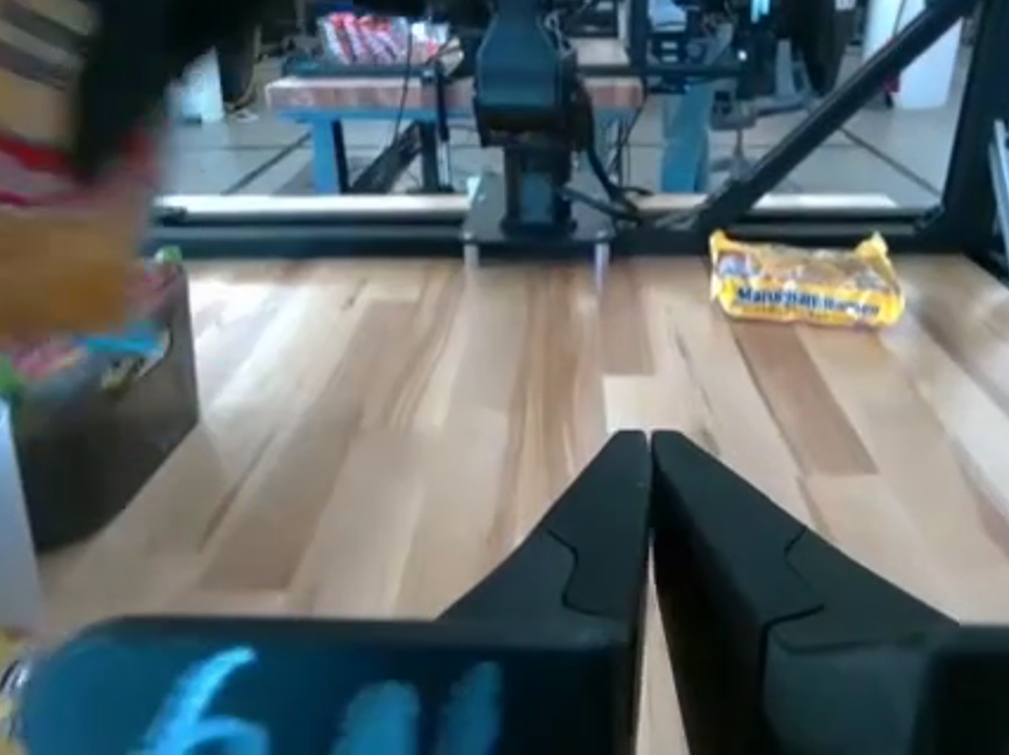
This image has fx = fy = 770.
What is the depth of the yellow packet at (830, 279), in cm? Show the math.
Physical size ≈ 12.7 cm
Edges: (711, 278), (898, 281)
Size in the image = √((898 − 711)² + (281 − 278)²) = 187 px
Depth = focal length × physical size / size in the image = 770 × 12.7 / 187 = 52.3 cm
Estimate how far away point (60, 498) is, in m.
0.32
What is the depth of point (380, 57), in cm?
169.3
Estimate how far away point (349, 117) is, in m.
1.62
